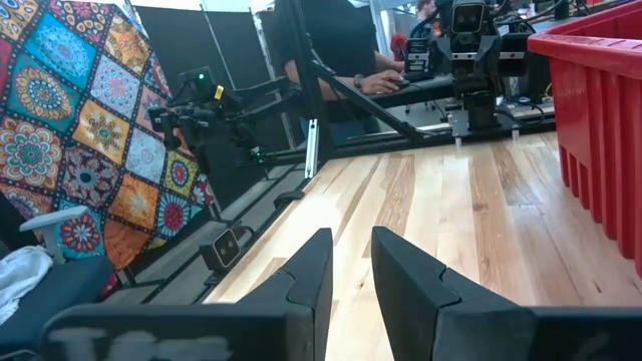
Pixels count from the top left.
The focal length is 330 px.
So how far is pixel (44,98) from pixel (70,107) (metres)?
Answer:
0.12
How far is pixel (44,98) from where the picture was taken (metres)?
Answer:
1.71
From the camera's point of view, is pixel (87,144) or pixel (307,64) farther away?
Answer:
pixel (87,144)
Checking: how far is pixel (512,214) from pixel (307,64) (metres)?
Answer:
0.52
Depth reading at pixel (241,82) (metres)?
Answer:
3.17
